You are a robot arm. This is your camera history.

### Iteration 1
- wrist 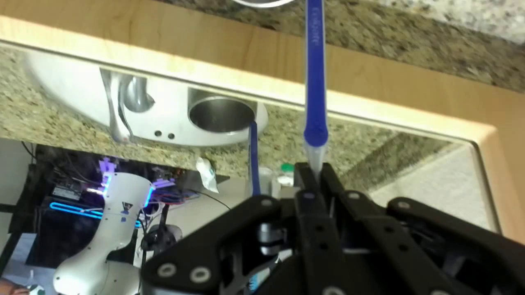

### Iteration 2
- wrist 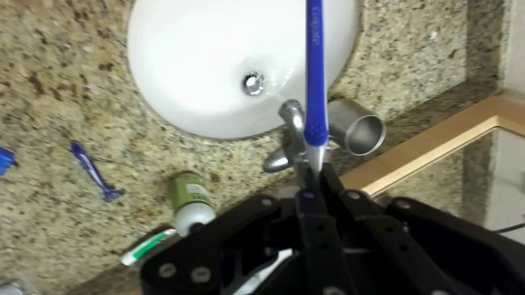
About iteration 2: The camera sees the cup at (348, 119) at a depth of 54.4 centimetres.
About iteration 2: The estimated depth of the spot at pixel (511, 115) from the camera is 55.8 centimetres.
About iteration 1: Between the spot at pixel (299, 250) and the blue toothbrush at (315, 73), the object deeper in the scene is the blue toothbrush at (315, 73).
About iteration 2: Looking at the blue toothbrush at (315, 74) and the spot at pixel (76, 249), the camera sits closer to the blue toothbrush at (315, 74).
